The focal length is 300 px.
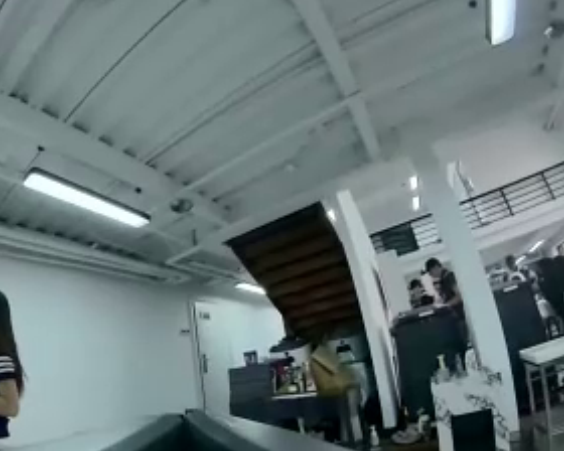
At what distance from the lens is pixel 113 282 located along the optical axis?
3.440 meters

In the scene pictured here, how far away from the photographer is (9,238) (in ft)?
6.589

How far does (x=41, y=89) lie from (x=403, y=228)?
26.922ft

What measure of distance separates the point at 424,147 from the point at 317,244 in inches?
66.51

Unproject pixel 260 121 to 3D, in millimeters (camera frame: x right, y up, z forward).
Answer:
(-143, 826, 2426)

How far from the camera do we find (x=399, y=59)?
2.190 metres

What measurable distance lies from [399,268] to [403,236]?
455.4 centimetres

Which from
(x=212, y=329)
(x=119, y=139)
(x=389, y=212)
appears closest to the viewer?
(x=119, y=139)

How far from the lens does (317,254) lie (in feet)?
13.316

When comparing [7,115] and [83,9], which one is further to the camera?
[7,115]

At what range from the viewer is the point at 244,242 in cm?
392.0

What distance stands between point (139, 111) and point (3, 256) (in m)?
2.126

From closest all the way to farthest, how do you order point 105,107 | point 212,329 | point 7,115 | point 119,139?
point 7,115 < point 105,107 < point 119,139 < point 212,329

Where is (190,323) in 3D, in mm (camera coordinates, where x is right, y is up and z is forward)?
(-1376, -1521, 4403)

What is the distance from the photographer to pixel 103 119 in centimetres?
187.2

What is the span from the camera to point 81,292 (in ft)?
9.624

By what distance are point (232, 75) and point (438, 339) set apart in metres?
2.578

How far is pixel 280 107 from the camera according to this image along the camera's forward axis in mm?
2349

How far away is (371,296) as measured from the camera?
10.058ft

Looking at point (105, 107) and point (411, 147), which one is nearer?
point (105, 107)

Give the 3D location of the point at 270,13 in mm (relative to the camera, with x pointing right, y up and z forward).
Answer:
(3, 1218, 1633)

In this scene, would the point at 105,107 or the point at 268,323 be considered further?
the point at 268,323

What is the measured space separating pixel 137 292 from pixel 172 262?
27.74 inches
